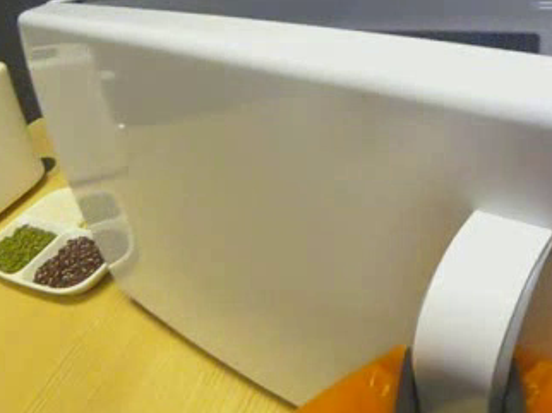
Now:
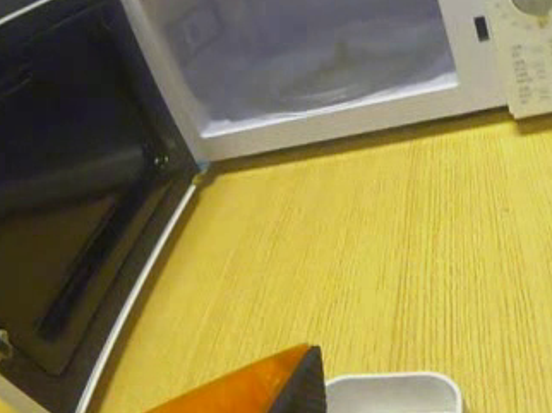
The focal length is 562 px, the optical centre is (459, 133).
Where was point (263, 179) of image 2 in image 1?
hidden
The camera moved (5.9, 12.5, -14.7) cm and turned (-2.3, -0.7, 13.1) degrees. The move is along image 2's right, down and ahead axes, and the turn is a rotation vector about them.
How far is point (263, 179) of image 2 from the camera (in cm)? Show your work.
Match in image 1: hidden, so can't triangulate
Depth ≈ 48.0 cm
